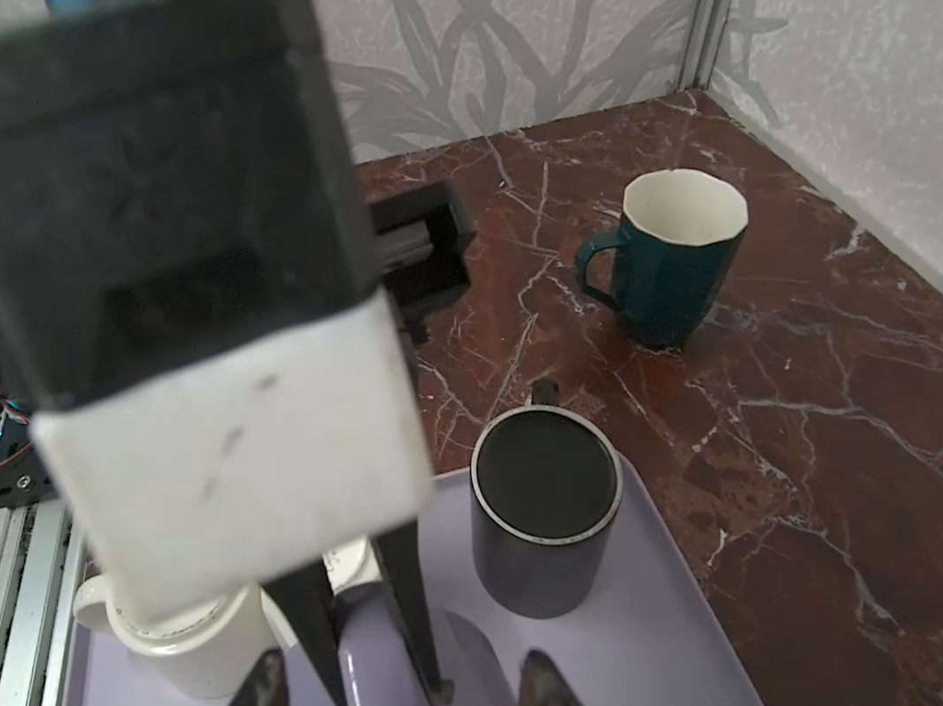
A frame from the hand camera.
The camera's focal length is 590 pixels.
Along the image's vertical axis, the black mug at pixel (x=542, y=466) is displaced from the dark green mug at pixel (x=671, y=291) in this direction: down.
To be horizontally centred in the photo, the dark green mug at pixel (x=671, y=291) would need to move left.
